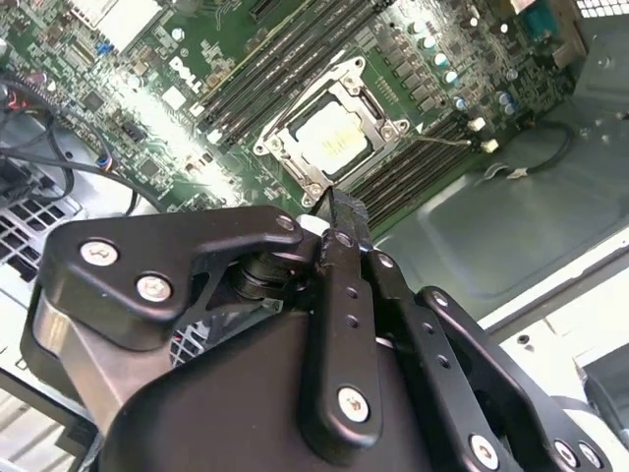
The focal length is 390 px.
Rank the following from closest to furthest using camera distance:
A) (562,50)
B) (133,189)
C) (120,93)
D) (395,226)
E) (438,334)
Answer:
(438,334) < (562,50) < (120,93) < (133,189) < (395,226)

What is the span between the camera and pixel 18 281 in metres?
0.251

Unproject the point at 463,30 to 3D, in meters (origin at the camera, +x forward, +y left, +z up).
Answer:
(0.269, -0.105, 0.141)

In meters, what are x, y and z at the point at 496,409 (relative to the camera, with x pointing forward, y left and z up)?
(0.099, -0.047, -0.045)

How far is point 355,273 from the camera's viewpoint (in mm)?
110

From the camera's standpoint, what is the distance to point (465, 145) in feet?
0.988

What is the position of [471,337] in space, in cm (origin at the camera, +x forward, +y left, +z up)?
(10.9, -4.4, -2.9)

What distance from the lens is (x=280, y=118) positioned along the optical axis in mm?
287

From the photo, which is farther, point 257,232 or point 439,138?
point 439,138

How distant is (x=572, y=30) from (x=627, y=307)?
308 millimetres

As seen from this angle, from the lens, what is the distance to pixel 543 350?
379 millimetres

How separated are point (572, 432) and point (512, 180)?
21.8 centimetres

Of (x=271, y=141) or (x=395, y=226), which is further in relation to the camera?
(x=395, y=226)

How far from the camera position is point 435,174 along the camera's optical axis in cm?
31.2

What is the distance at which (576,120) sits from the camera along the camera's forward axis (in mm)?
259

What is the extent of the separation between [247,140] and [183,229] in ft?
0.712

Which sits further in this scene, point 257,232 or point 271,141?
point 271,141

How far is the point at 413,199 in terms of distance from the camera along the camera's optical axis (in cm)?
32.1

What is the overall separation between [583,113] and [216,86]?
247 millimetres

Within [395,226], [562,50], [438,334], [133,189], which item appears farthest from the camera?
[395,226]

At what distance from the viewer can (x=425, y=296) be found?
4.74 inches

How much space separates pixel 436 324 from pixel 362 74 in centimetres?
22.5

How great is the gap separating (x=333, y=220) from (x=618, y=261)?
137 mm
